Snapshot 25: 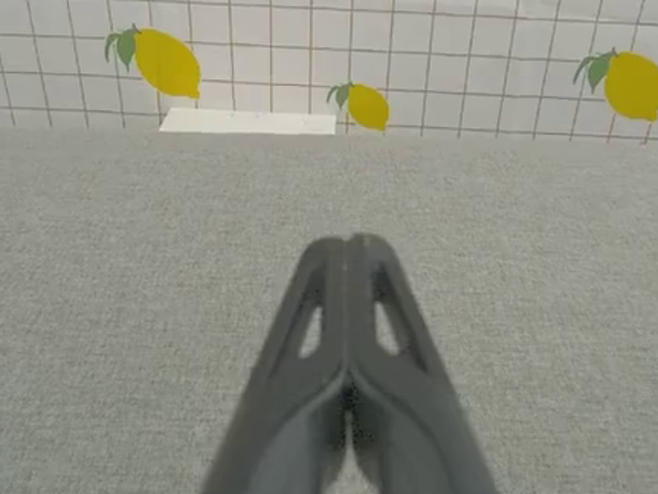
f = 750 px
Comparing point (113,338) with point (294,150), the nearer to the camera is point (113,338).
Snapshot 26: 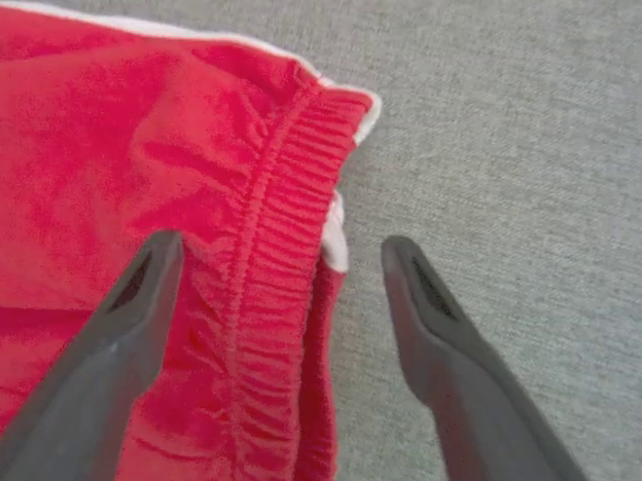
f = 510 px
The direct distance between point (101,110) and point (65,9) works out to 2.2 inches.
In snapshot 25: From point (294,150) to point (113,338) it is 7.0 inches.
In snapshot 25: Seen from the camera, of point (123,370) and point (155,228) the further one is point (155,228).
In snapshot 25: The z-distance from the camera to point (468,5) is 34.0 inches.
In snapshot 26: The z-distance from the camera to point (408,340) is 3.7 inches.
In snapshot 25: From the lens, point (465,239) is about 13.4 inches away.
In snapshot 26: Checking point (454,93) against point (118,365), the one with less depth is point (118,365).
